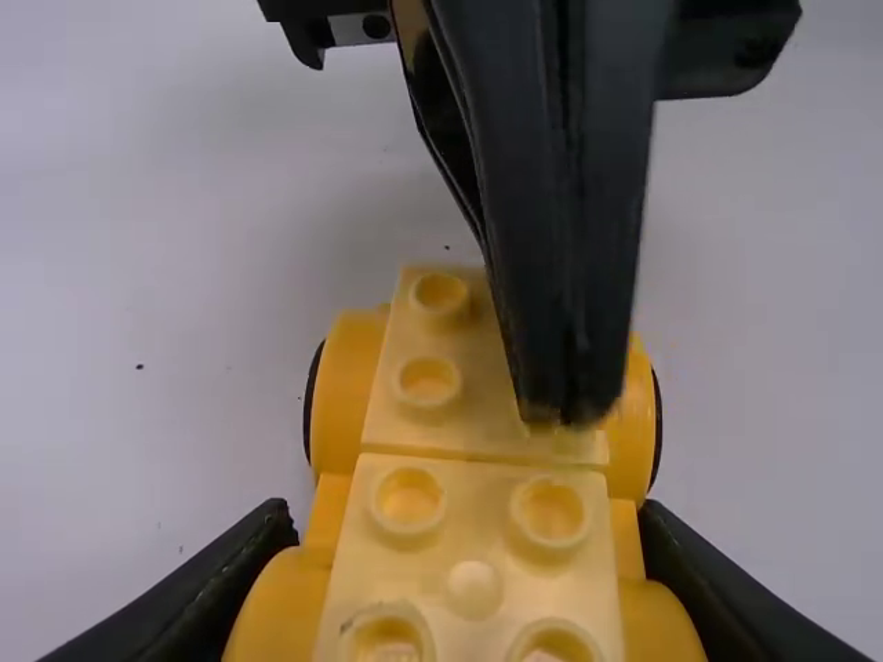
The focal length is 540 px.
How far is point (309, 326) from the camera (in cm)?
13.6
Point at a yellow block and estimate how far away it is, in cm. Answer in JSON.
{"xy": [479, 562], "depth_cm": 6.1}
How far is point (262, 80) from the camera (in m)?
0.22
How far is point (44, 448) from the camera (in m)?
0.11
